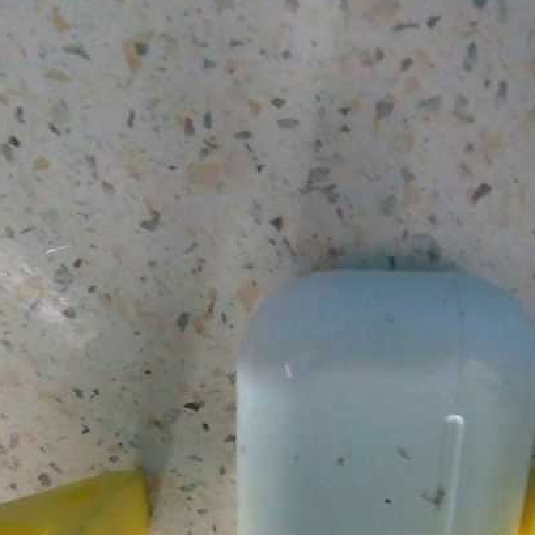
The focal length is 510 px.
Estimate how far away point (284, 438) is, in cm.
6.9
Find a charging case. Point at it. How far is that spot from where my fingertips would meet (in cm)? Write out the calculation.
Where the fingertips would meet: at (319, 493), depth ≈ 9.3 cm
Charging case: at (390, 386), depth ≈ 6.8 cm
Ahead = object depth - fingertip depth = 6.8 - 9.3 = -2.5 cm
Right of the fingertips ≈ 0.9 cm
Down from the fingertips ≈ -2.4 cm
Total distance = sqrt(ahead^2 + right^2 + down^2) = sqrt((-2.5)^2 + 0.9^2 + (-2.4)^2) = 3.6 cm
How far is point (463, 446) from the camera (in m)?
0.070
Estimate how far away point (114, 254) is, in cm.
8.4
